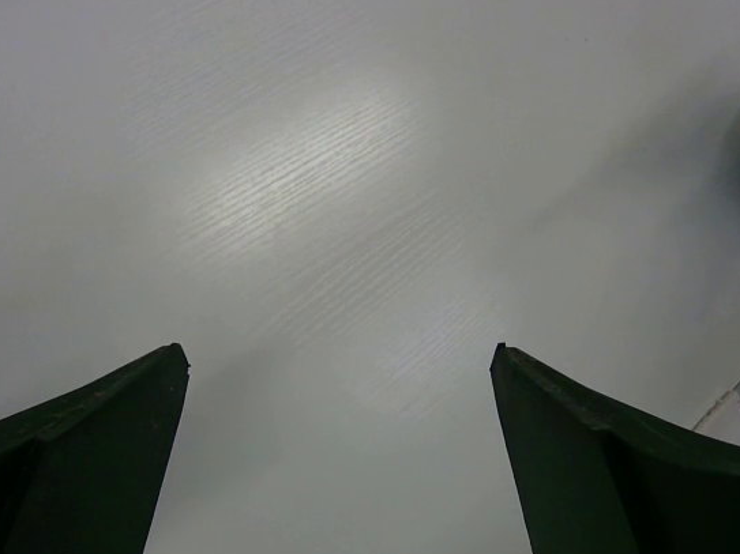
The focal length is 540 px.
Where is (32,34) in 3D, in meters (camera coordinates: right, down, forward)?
(-0.172, -0.123, 0.269)

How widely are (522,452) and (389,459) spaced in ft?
0.796

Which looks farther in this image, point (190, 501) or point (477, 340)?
point (477, 340)

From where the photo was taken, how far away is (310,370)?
0.328 metres

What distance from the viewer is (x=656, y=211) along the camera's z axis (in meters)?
0.442

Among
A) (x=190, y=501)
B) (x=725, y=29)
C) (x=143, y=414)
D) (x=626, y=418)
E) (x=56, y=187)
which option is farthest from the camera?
(x=725, y=29)

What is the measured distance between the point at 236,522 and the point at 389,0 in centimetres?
33.8

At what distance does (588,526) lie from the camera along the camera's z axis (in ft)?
0.286

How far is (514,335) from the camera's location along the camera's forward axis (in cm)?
38.8

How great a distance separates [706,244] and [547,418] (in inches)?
17.58

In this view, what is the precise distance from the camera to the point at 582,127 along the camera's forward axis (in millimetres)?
410

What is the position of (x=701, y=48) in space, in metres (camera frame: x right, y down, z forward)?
(0.281, -0.194, 0.459)

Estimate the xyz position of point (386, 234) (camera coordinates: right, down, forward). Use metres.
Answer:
(0.010, -0.027, 0.347)

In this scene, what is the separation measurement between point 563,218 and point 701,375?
0.205 m

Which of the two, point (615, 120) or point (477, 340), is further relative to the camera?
point (615, 120)

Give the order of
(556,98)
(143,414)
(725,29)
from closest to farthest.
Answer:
1. (143,414)
2. (556,98)
3. (725,29)

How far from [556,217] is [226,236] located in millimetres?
242

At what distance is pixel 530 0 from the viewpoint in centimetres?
38.9

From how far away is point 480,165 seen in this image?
374 mm

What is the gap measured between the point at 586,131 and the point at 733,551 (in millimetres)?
402

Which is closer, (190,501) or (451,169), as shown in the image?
(190,501)

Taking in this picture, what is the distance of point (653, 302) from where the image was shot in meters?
0.443

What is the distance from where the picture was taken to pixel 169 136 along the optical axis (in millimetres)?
295
